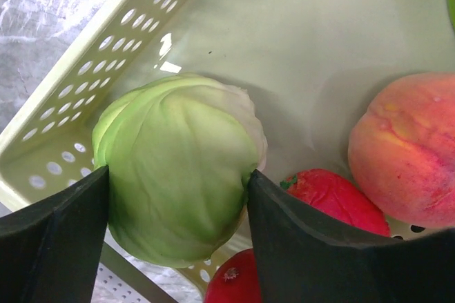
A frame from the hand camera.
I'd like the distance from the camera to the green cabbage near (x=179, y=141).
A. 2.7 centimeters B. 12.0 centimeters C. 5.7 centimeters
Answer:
B. 12.0 centimeters
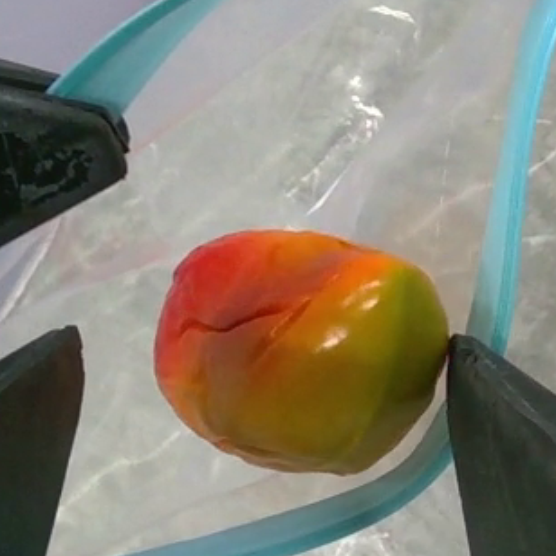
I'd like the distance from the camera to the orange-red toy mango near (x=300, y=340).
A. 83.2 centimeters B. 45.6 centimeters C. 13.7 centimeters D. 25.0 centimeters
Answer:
C. 13.7 centimeters
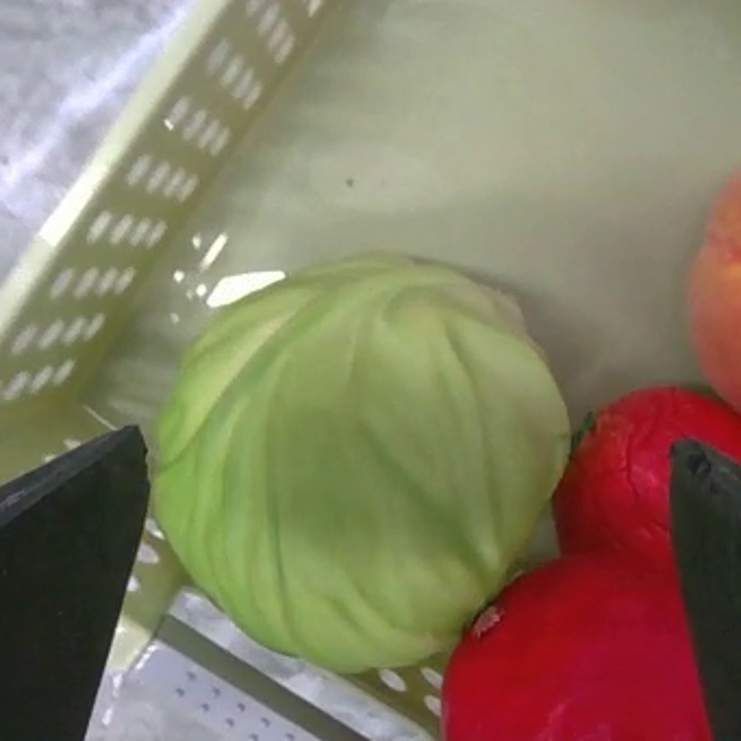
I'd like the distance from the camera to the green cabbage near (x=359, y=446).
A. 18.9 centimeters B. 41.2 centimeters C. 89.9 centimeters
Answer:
A. 18.9 centimeters
